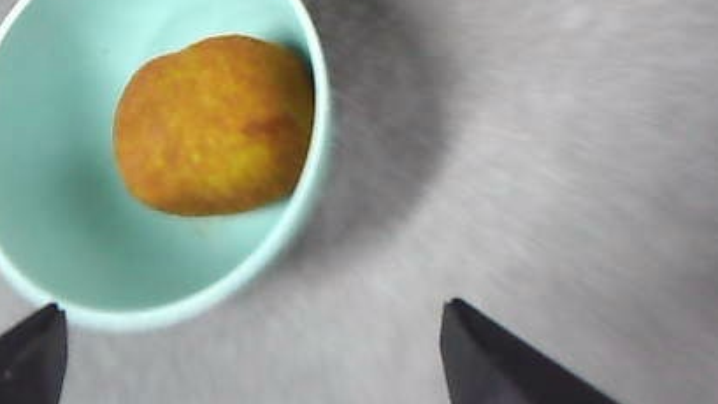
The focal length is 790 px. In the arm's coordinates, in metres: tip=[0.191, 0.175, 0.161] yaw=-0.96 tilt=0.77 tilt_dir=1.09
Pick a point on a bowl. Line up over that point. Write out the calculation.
Bowl: at (44, 141)
Going straight down, the gripper lands at: (429, 354)
Error right in the image ≈ -0.118 m
Error up in the image ≈ 0.068 m
Image right, in the arm's axes = (cos(yaw), sin(yaw)) = (cos(-0.96), sin(-0.96)) = (0.574, -0.819)
Image up, in the arm's axes = (-sin(yaw), cos(yaw)) = (0.819, 0.574)
Move = error right × image right + error up × image up = -0.118 × (0.574, -0.819) + 0.068 × (0.819, 0.574) = (-0.012, 0.136) m
Goal = tip + move = (0.191, 0.175) + (-0.012, 0.136) = (0.179, 0.311) m
Length of the move = √((-0.012)² + 0.136²) = 0.137 m
Lined up before moving (within 0.02 m)? 0.137 ≥ 0.02, so no
